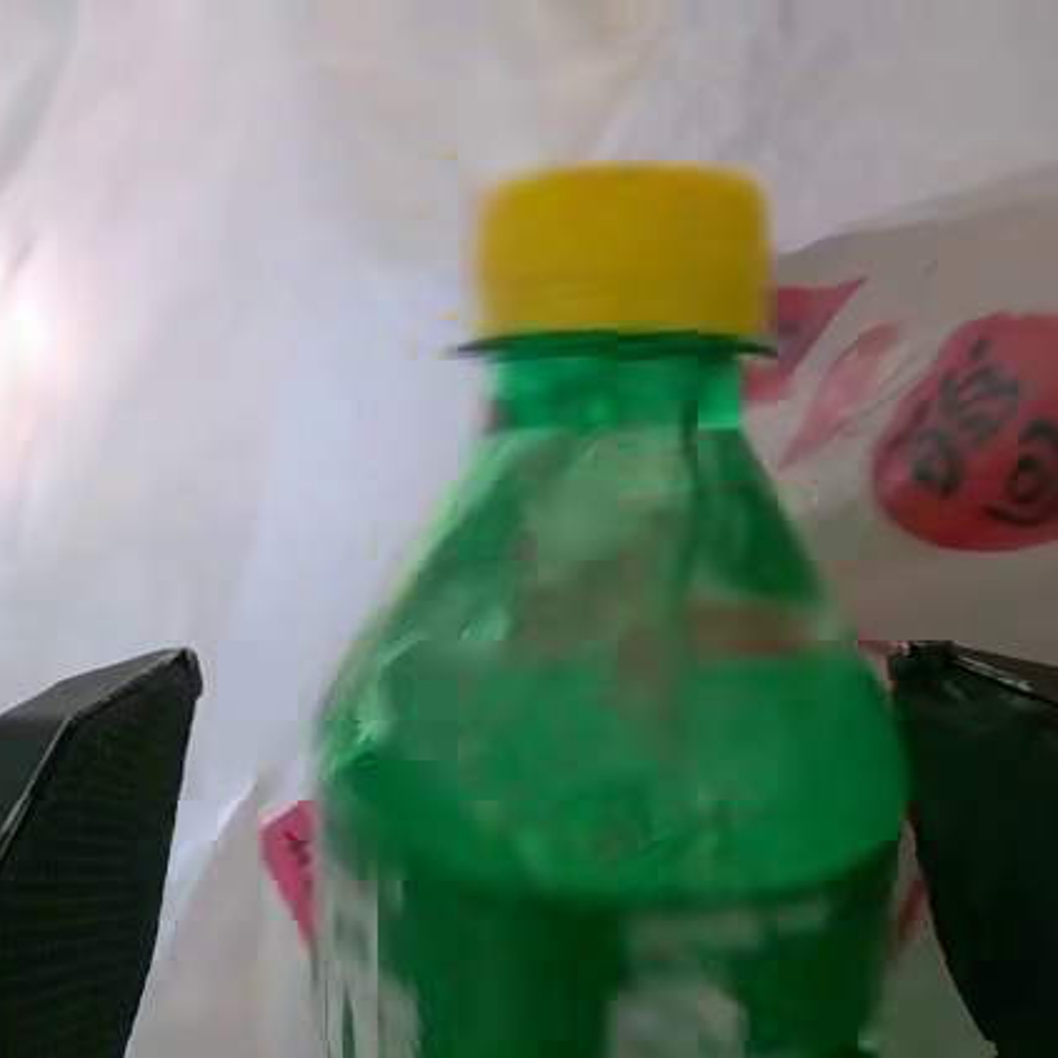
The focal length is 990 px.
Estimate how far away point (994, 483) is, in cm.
10.7
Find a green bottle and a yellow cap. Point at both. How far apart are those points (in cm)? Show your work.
Green bottle: pixel (694, 961), depth ≈ 7.5 cm
Yellow cap: pixel (626, 243), depth ≈ 7.8 cm
Gap in the image plane ≈ 5.6 cm
Depth gap = 7.8 - 7.5 = 0.3 cm
Distance = √(gap in the image plane² + depth gap²) = √(5.6² + 0.3²) = 5.6 cm
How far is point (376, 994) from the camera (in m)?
0.085
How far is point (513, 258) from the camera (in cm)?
8.3
